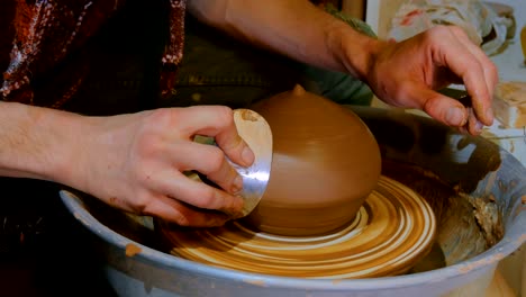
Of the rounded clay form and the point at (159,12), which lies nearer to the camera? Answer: rounded clay form
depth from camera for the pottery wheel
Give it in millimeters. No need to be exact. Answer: 990
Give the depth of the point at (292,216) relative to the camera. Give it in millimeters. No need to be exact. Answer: 1001
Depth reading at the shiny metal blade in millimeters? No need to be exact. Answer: 963
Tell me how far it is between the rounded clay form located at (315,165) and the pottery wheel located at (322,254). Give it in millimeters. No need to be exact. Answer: 93
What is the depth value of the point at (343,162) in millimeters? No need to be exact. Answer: 995
